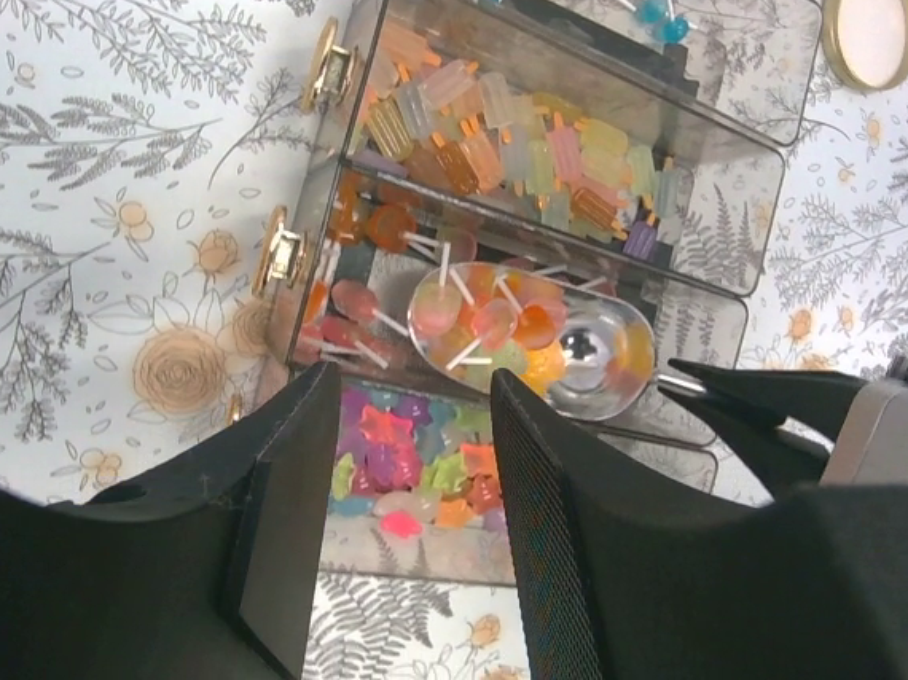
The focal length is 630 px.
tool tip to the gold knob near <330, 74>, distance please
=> 16.1 centimeters.
